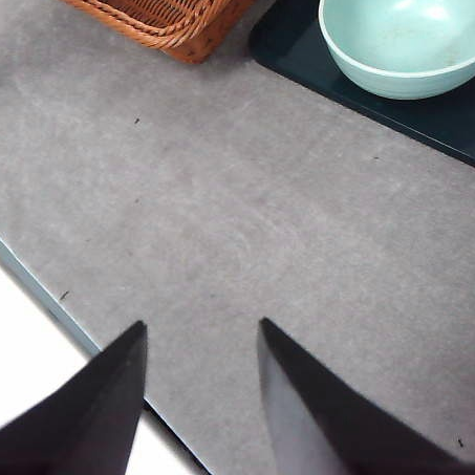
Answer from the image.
required lateral move for the bowl at (423,29):
right
remaining gripper advance to the bowl at (423,29) (centimeters):
26.5
up-down alignment to the bowl at (423,29), tool frame (centimeters):
7.7 up
